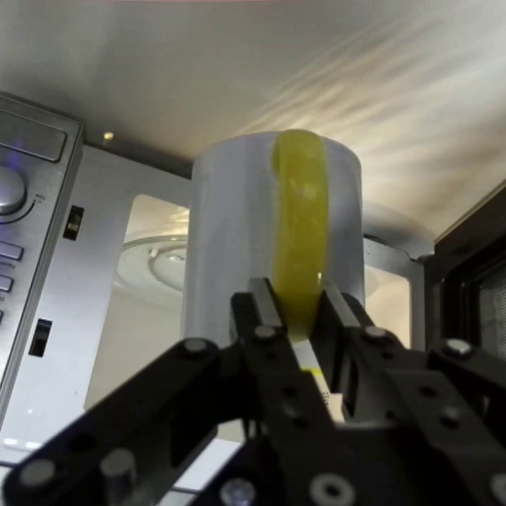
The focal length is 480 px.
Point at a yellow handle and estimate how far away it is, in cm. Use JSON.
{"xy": [299, 152], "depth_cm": 16.2}
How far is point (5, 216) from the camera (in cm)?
32.4
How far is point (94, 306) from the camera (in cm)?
35.4
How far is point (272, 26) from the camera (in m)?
0.272
